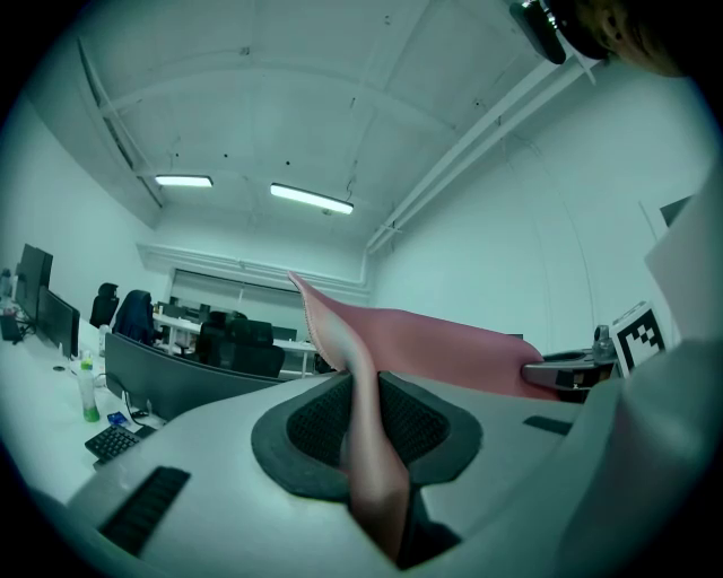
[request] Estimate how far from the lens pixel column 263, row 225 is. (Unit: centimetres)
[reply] 317.7
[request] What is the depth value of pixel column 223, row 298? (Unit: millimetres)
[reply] 2934
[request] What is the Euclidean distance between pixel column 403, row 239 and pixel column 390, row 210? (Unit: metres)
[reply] 0.582
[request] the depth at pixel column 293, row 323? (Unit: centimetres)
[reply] 334.8
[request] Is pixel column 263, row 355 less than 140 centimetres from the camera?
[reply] yep
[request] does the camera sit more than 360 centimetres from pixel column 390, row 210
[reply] nope
